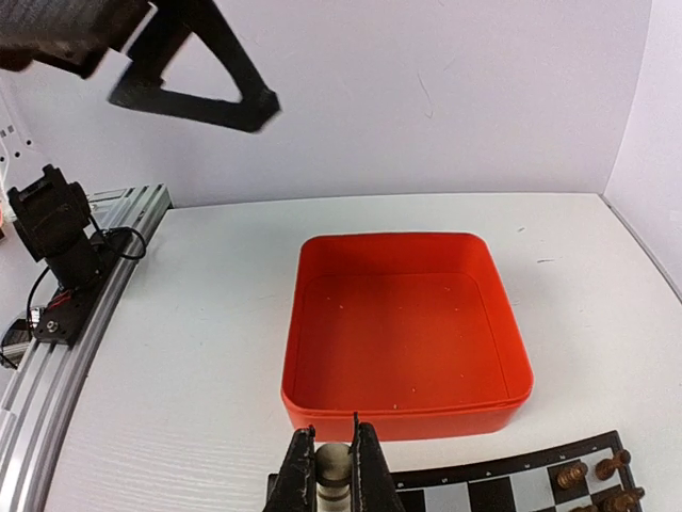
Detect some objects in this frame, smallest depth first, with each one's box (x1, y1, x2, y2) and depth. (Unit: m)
1. brown chess piece: [595, 450, 631, 481]; 0.188 m
2. brown chess piece: [556, 462, 588, 490]; 0.192 m
3. chessboard: [392, 431, 635, 512]; 0.205 m
4. red plastic bin: [281, 233, 533, 442]; 0.333 m

